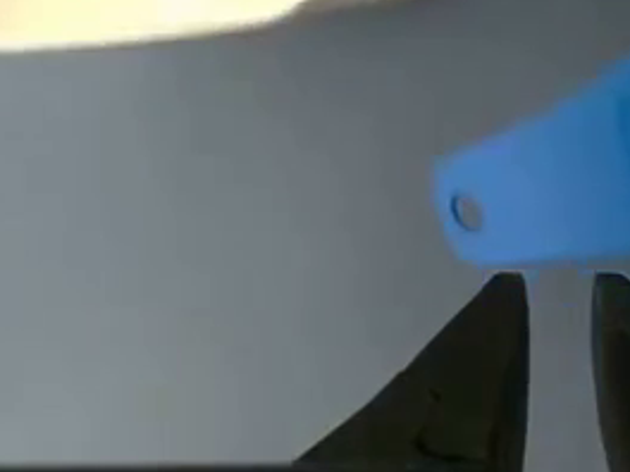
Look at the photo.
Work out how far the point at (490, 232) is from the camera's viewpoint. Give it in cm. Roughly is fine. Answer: Approx. 18 cm
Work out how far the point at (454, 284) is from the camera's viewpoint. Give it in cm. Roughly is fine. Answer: Approx. 26 cm
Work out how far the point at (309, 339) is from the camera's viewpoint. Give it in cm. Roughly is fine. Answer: Approx. 30 cm
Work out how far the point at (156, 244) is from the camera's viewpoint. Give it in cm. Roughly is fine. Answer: Approx. 33 cm
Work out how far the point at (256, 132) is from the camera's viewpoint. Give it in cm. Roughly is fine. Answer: Approx. 29 cm
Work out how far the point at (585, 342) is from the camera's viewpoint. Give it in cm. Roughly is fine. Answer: Approx. 24 cm
